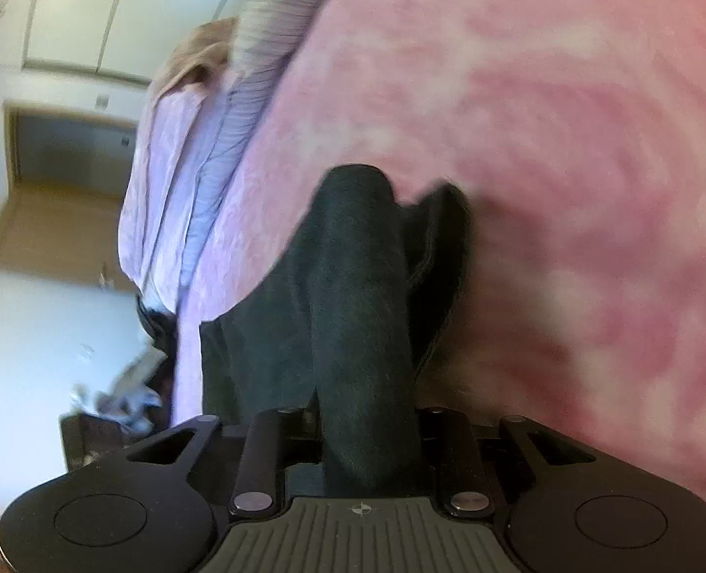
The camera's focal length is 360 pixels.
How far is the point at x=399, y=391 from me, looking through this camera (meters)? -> Around 0.088 m.
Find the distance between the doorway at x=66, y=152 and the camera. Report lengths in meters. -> Around 2.419 m.
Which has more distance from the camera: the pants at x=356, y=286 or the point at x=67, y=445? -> The point at x=67, y=445.
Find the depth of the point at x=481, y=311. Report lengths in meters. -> Around 0.135 m.
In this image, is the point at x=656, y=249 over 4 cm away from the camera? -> Yes.
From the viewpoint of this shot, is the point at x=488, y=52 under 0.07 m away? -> No.
